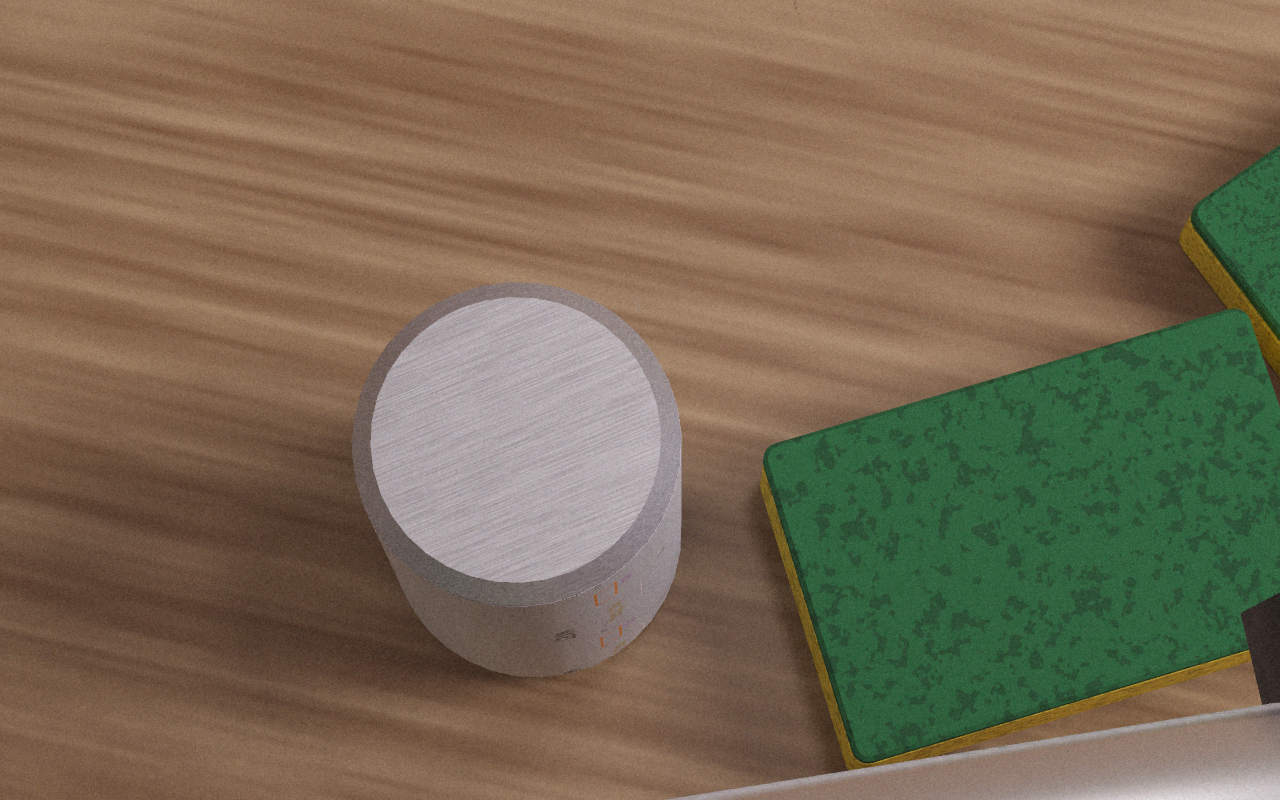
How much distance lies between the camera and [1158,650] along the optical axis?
86.5 centimetres

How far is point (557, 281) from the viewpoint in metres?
0.921

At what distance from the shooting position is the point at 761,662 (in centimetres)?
90.3

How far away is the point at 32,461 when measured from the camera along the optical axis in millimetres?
914

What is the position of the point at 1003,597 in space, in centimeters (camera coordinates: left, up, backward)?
(-8.0, -4.3, -86.8)

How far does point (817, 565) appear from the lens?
87.0 centimetres

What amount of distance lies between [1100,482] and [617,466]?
5.34 inches

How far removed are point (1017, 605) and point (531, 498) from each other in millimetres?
134

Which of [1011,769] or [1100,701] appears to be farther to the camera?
[1100,701]

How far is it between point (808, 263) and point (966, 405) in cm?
6.5

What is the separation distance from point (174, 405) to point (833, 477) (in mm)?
157

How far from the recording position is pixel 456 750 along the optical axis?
90.0 centimetres

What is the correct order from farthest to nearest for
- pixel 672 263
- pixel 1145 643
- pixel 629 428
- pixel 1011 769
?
pixel 672 263, pixel 1145 643, pixel 629 428, pixel 1011 769

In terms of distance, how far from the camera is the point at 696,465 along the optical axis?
91.2 cm

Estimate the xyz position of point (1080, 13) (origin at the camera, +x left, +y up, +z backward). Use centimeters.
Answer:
(-10.4, 9.1, -93.2)

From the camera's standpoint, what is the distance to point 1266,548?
2.852 ft

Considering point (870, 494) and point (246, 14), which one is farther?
point (246, 14)
